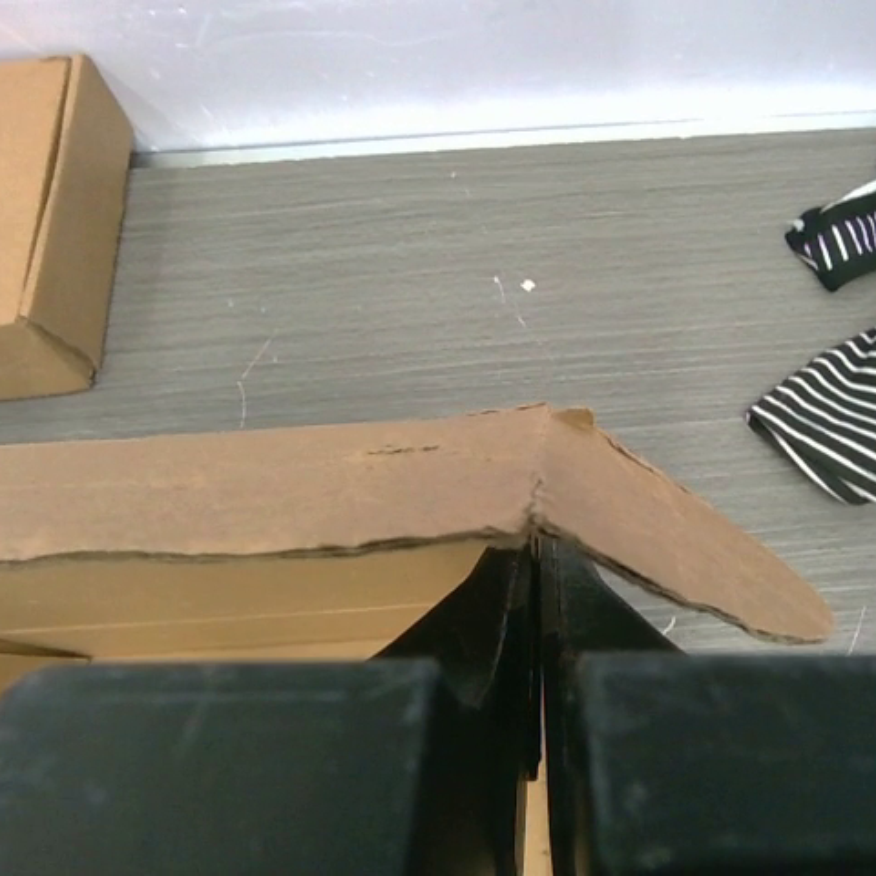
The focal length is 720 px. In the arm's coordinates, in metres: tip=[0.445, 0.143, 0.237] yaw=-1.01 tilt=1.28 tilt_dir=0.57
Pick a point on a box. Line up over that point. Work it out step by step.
Box: pixel (48, 126)
Where the gripper would land: (553, 661)
Error right in the picture ≈ -0.284 m
Error up in the picture ≈ 0.281 m
Picture right, in the arm's axes = (cos(yaw), sin(yaw)) = (cos(-1.01), sin(-1.01)) = (0.532, -0.847)
Picture up, in the arm's axes = (-sin(yaw), cos(yaw)) = (0.847, 0.532)
Move = error right × picture right + error up × picture up = -0.284 × (0.532, -0.847) + 0.281 × (0.847, 0.532) = (0.087, 0.390) m
Goal = tip + move = (0.445, 0.143) + (0.087, 0.390) = (0.532, 0.533) m
Distance to move = √(0.087² + 0.390²) = 0.400 m
Already lined up (within 0.02 m)? 0.400 ≥ 0.02, so no
